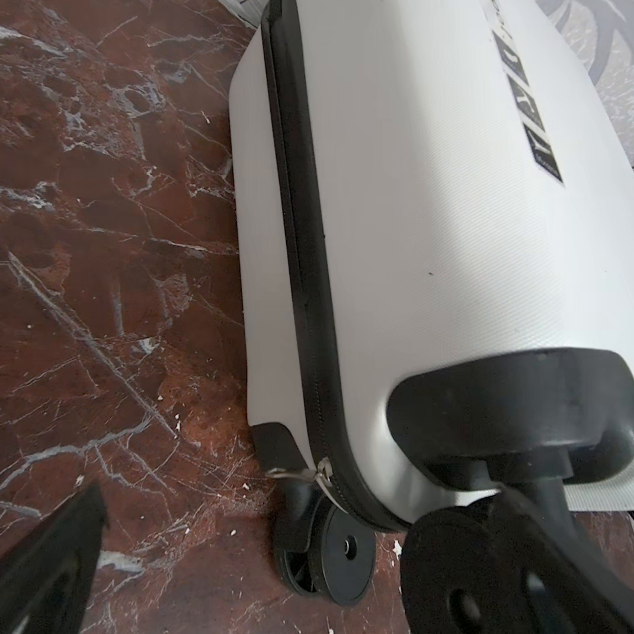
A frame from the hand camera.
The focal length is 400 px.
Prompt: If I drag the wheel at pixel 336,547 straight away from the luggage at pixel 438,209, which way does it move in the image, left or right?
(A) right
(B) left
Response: B

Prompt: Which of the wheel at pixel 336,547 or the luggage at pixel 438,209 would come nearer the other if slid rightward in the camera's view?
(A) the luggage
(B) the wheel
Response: B

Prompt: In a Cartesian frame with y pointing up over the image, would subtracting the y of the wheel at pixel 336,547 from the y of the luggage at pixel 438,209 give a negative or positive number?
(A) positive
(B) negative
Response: A

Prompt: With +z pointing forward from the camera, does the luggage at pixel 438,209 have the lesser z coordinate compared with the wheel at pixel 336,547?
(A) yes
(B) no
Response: A

